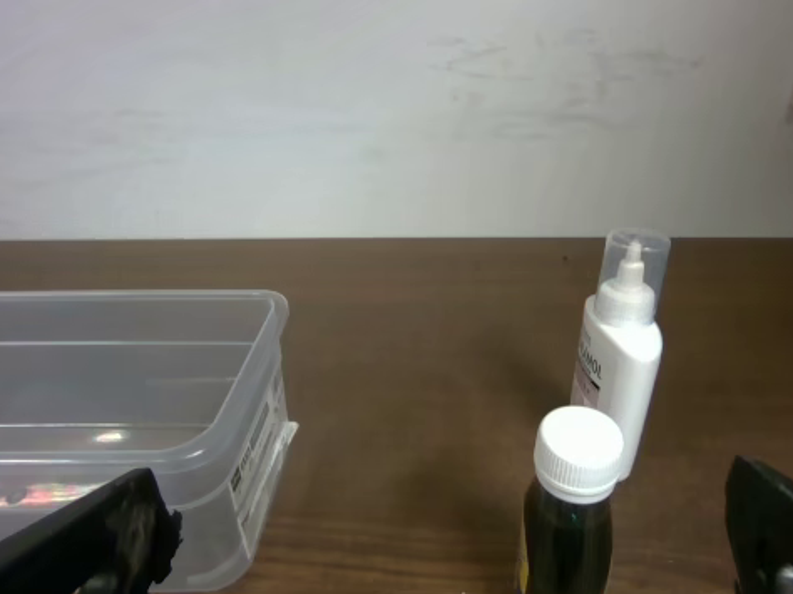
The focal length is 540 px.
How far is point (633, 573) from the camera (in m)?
0.262
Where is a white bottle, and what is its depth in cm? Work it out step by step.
Location: (621, 342)
Endpoints: (580, 347), (659, 358)
Apparent size = √((659 − 580)² + (358 − 347)²) = 80 px
Physical size ≈ 4.0 cm
Distance = focal length × physical size / apparent size = 540 × 4.0 / 80 = 27.0 cm
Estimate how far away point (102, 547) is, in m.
0.076
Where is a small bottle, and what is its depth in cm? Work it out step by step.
Location: (566, 536)
Endpoints: (524, 501), (609, 510)
Apparent size = √((609 − 524)² + (510 − 501)²) = 85 px
Physical size ≈ 3.0 cm
Distance = focal length × physical size / apparent size = 540 × 3.0 / 85 = 19.1 cm
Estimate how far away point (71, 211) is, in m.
0.632
